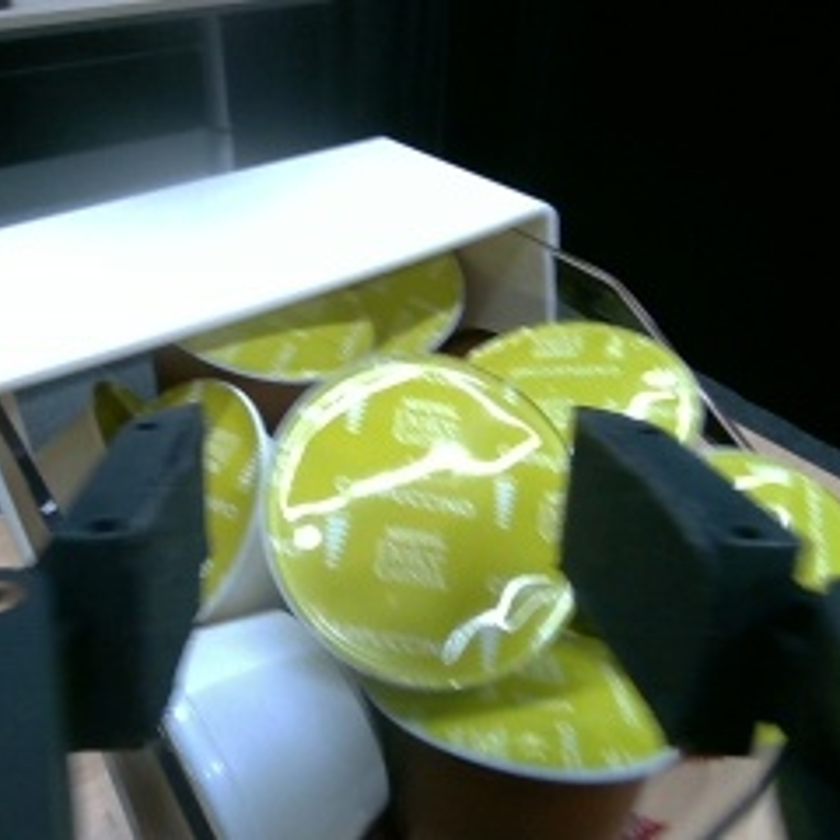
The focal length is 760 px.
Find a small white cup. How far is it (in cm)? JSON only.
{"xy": [271, 736], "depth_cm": 11.1}
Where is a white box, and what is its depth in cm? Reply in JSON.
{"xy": [47, 299], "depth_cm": 14.5}
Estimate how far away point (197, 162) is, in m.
1.887
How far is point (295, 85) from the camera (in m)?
2.022
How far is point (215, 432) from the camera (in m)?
0.145
